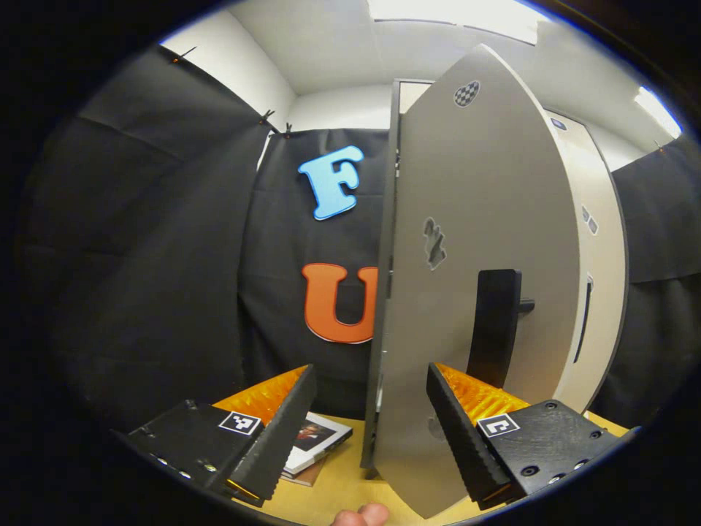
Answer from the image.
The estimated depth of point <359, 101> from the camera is 48.9 in.
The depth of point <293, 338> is 29.0 in.
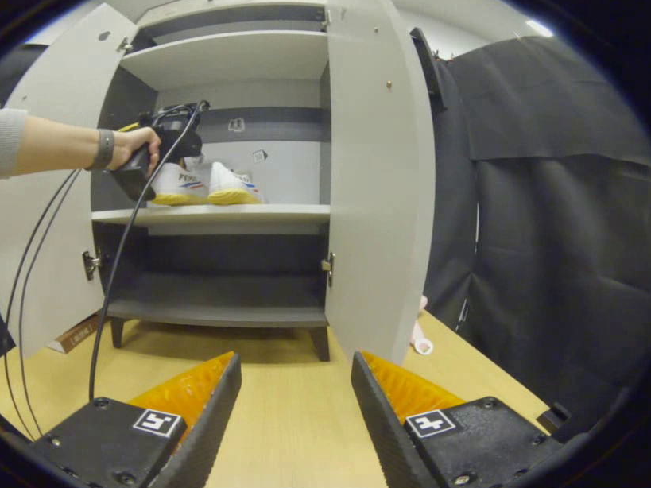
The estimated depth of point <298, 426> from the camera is 11.9 in.
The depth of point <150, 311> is 16.6 in.
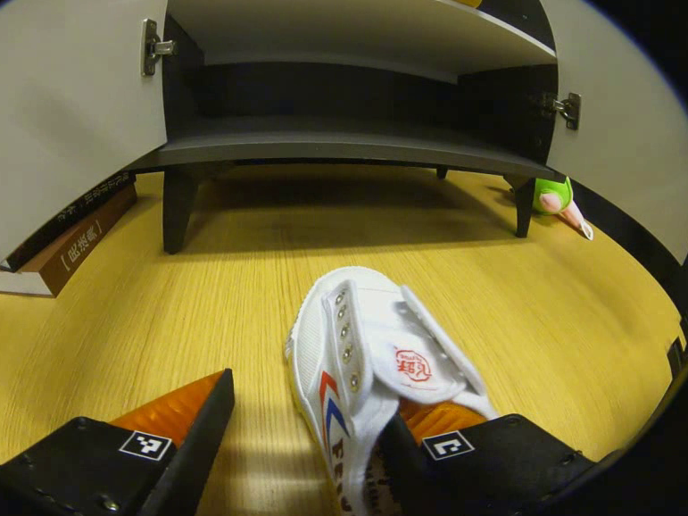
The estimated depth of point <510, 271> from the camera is 11.4 in.
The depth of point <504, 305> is 9.6 in.
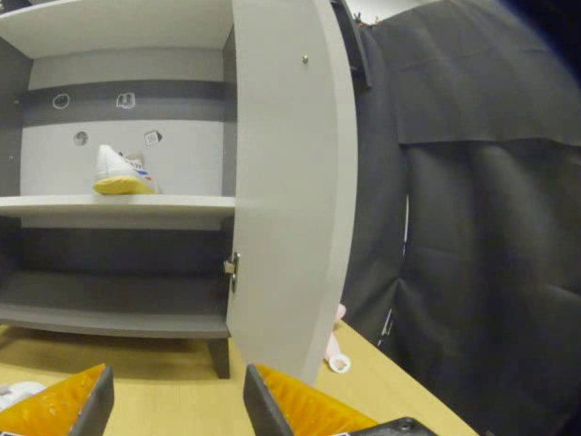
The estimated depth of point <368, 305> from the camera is 45.6 in.
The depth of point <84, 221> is 22.9 in.
